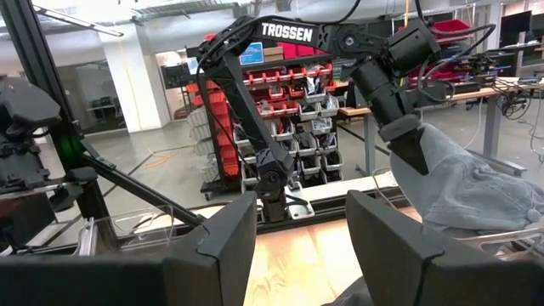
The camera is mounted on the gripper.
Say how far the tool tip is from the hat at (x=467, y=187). 31.7 centimetres
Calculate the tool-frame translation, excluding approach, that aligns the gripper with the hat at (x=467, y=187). 22.8 centimetres to the right, then 9.8 centimetres down
